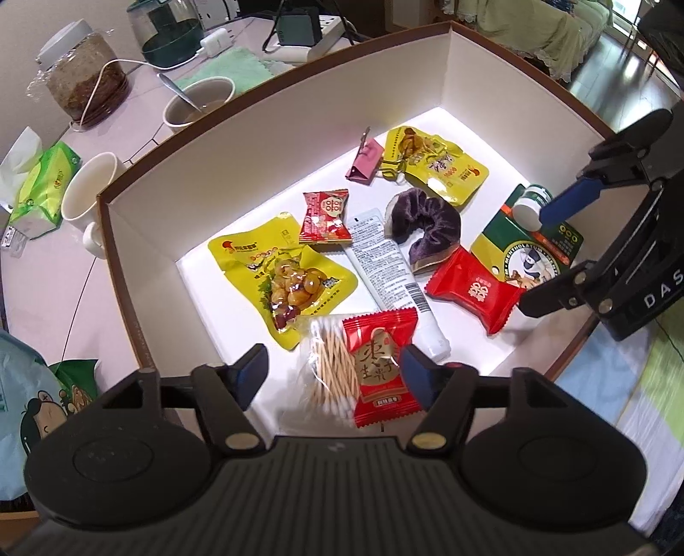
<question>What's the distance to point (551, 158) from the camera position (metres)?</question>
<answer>About 0.232m from the camera.</answer>
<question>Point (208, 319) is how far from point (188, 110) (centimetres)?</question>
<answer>Around 23.6cm, point to point.</answer>
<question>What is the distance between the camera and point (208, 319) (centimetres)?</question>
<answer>Estimated at 25.1cm.</answer>
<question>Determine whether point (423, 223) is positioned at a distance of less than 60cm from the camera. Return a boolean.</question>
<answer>True</answer>
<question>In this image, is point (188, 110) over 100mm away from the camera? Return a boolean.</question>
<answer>True</answer>
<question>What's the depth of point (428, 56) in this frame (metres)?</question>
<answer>Roughly 0.245m.</answer>
